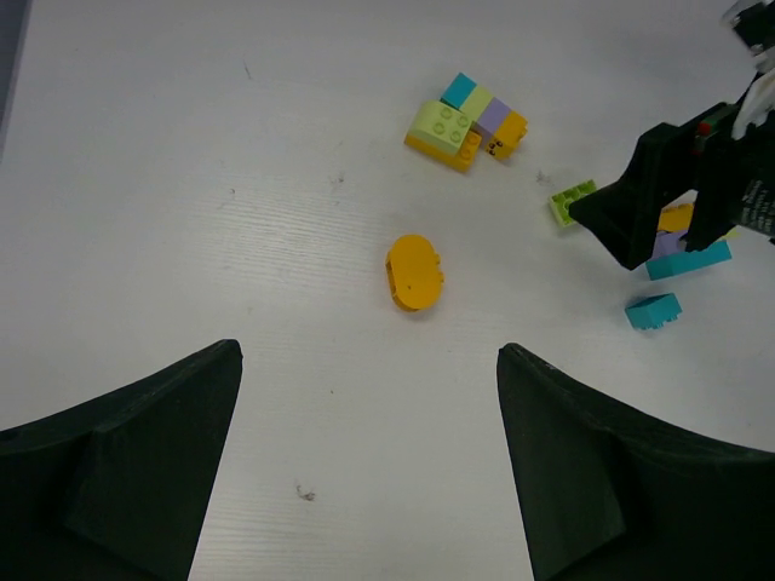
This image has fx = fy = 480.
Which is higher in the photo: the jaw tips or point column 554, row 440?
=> The jaw tips.
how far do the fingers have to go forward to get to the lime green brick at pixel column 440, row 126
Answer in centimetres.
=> Roughly 28.9 cm.
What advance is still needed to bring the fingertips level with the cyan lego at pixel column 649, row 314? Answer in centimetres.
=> Roughly 17.2 cm.
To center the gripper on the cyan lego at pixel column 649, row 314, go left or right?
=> Right.
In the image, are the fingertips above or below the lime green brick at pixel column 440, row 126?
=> Below.
